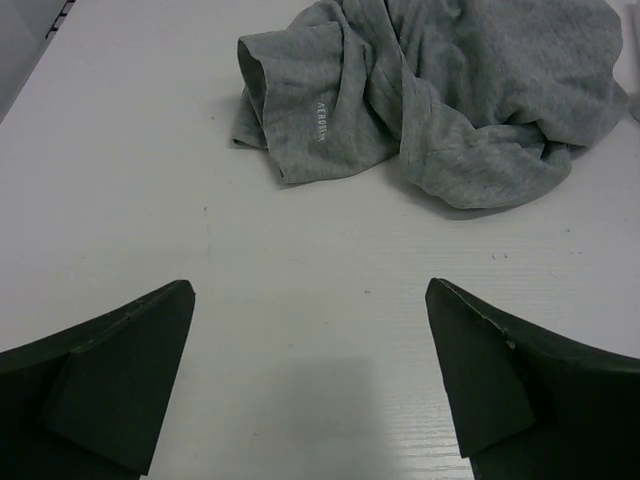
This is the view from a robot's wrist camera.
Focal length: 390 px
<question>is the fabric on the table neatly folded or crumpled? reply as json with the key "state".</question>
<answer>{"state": "crumpled"}</answer>
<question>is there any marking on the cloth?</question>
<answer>yes, there's some small pale lettering printed on it near the left side.</answer>
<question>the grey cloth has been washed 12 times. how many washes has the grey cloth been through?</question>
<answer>12 washes</answer>
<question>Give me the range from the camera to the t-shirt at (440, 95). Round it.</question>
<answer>The distance from the camera to the t-shirt at (440, 95) is 28 centimetres.</answer>
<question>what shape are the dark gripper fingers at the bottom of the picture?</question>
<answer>they look like chunky, angular wedges pointing in from the bottom corners.</answer>
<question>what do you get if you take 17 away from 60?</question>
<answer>43</answer>
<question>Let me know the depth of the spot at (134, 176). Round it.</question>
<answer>The distance between the lens and the spot at (134, 176) is 28 centimetres.</answer>
